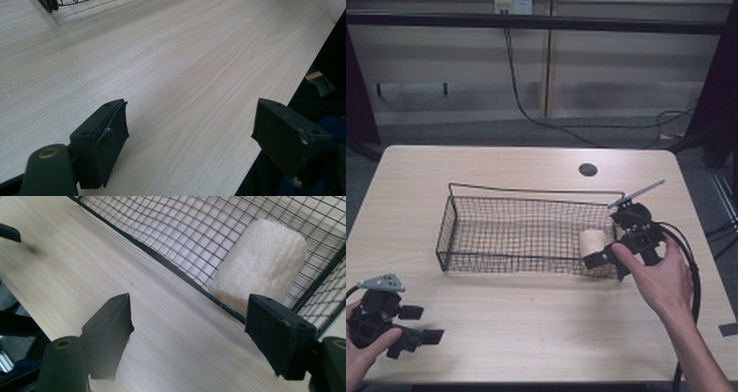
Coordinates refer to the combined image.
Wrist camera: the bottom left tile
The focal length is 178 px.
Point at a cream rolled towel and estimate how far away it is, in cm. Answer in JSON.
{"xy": [262, 265], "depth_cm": 14.6}
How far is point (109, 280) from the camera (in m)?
0.263
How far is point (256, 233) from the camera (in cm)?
15.6
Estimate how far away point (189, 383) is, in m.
0.206
